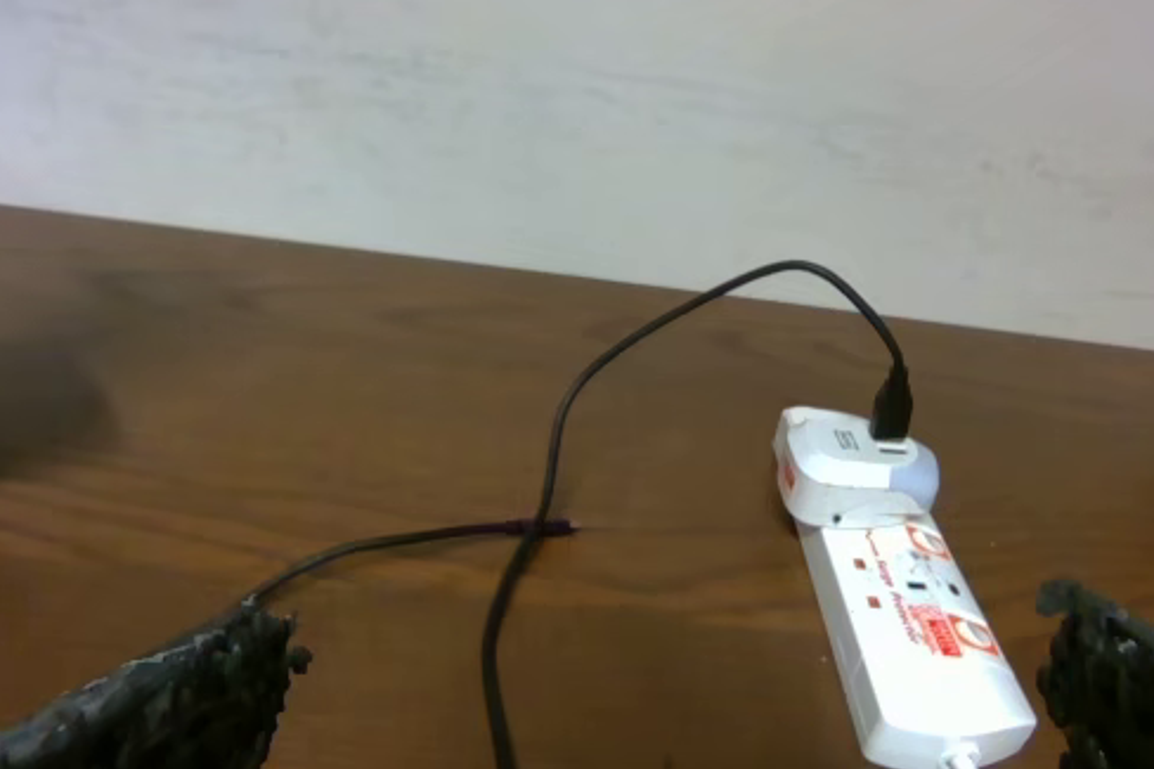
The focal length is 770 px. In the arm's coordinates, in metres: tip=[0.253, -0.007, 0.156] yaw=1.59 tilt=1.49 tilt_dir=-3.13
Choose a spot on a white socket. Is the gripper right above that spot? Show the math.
White socket: at (906, 614)
Going straight down, the gripper lands: below the picture
Offset right in the picture ≈ 0.114 m
Offset up in the picture ≈ 0.154 m
Picture right, in the arm's axes = (cos(yaw), sin(yaw)) = (cos(1.59), sin(1.59)) = (-0.019, 1.000)
Picture up, in the arm's axes = (-sin(yaw), cos(yaw)) = (-1.000, -0.019)
Move = offset right × picture right + offset up × picture up = 0.114 × (-0.019, 1.000) + 0.154 × (-1.000, -0.019) = (-0.156, 0.111) m
Target = tip + move = (0.253, -0.007) + (-0.156, 0.111) = (0.097, 0.104) m
Distance to move = √((-0.156)² + 0.111²) = 0.191 m
Lined up (within 0.02 m)? 0.191 ≥ 0.02, so no
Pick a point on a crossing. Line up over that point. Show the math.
Crossing: at (537, 528)
Going straight down, the gripper lands: below the picture
Offset right in the picture ≈ -0.035 m
Offset up in the picture ≈ 0.209 m
Picture right, in the arm's axes = (cos(yaw), sin(yaw)) = (cos(1.59), sin(1.59)) = (-0.019, 1.000)
Picture up, in the arm's axes = (-sin(yaw), cos(yaw)) = (-1.000, -0.019)
Move = offset right × picture right + offset up × picture up = -0.035 × (-0.019, 1.000) + 0.209 × (-1.000, -0.019) = (-0.208, -0.039) m
Target = tip + move = (0.253, -0.007) + (-0.208, -0.039) = (0.045, -0.046) m
Distance to move = √((-0.208)² + (-0.039)²) = 0.212 m
Lined up to begin with (within 0.02 m)? 0.212 ≥ 0.02, so no
